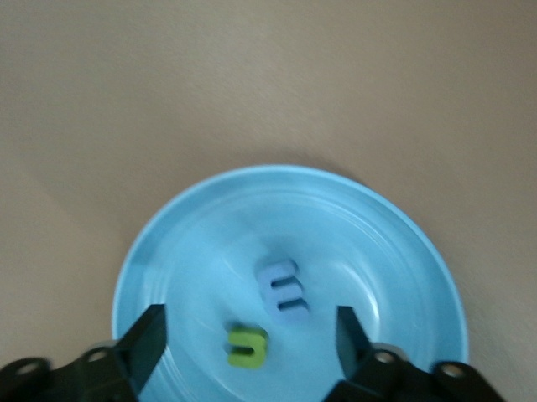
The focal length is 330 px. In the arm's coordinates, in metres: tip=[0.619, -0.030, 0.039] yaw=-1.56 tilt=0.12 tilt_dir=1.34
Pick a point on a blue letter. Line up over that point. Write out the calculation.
Blue letter: pixel (281, 290)
Going straight down, the gripper lands at: (261, 301)
Gap right in the picture: about 0.014 m
Gap up in the picture: about 0.010 m
Picture right, in the arm's axes = (cos(yaw), sin(yaw)) = (cos(-1.56), sin(-1.56)) = (0.011, -1.000)
Picture up, in the arm's axes = (-sin(yaw), cos(yaw)) = (1.000, 0.011)
Move = gap right * picture right + gap up * picture up = 0.014 * (0.011, -1.000) + 0.010 * (1.000, 0.011) = (0.010, -0.014) m
Goal = tip + move = (0.619, -0.030) + (0.010, -0.014) = (0.629, -0.044) m
Distance to move = sqrt(0.010^2 + (-0.014)^2) = 0.017 m
Lined up before the move (within 0.02 m)? 0.017 < 0.02, so yes
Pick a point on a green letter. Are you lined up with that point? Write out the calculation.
Green letter: pixel (247, 345)
Going straight down, the gripper lands at: (261, 301)
Gap right in the picture: about -0.008 m
Gap up in the picture: about -0.027 m
Picture right, in the arm's axes = (cos(yaw), sin(yaw)) = (cos(-1.56), sin(-1.56)) = (0.011, -1.000)
Picture up, in the arm's axes = (-sin(yaw), cos(yaw)) = (1.000, 0.011)
Move = gap right * picture right + gap up * picture up = -0.008 * (0.011, -1.000) + (-0.027) * (1.000, 0.011) = (-0.027, 0.008) m
Goal = tip + move = (0.619, -0.030) + (-0.027, 0.008) = (0.592, -0.022) m
Distance to move = sqrt((-0.027)^2 + 0.008^2) = 0.028 m
Lined up (within 0.02 m)? 0.028 >= 0.02, so no
